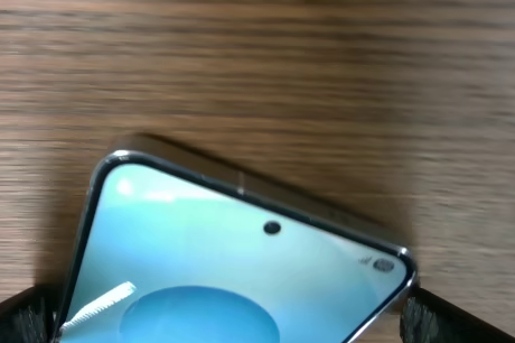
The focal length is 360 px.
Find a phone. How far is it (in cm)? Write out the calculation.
Pixel: (234, 278)
Edges: (76, 251), (369, 323)
Size in pixels = sqrt((369 - 76)**2 + (323 - 251)**2) = 302 px
True size ~ 7.4 cm
Depth = focal length * true size / size in pixels = 360 * 7.4 / 302 = 8.8 cm
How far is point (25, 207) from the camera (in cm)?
7.8
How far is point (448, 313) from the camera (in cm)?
7.9
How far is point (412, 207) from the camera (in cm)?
7.7
